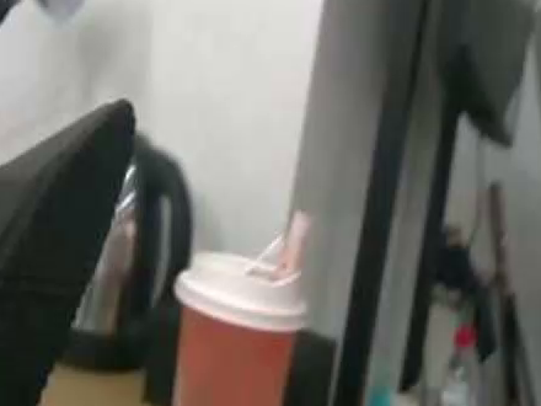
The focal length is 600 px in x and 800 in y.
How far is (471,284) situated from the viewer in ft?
5.80

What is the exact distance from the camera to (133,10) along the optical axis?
38.16 inches

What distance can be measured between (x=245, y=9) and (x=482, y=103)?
396 mm

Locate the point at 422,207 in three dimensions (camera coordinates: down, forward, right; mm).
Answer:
(7, 1306, 339)

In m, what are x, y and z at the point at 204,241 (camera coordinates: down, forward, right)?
(0.041, 0.903, -0.093)

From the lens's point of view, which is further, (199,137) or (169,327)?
(199,137)

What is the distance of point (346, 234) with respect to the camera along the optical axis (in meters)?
1.06

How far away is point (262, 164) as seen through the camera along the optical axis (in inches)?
33.89

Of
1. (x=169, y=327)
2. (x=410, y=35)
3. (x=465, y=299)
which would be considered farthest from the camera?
(x=465, y=299)

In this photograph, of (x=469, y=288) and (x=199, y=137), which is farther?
(x=469, y=288)

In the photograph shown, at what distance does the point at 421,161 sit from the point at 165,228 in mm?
590

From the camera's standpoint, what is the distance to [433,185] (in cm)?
136.5

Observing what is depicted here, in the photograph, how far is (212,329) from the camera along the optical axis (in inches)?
14.97

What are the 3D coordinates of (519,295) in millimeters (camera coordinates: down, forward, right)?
(309, 2577, 1101)

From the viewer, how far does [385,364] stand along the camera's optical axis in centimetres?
118.6

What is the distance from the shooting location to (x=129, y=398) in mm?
772

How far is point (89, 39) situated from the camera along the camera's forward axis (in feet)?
3.30

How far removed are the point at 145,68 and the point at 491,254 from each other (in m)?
1.98

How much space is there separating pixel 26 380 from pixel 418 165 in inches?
46.07

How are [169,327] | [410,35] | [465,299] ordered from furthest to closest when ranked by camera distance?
[465,299]
[410,35]
[169,327]

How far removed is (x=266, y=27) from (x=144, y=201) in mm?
250

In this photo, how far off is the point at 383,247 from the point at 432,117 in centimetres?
41.7
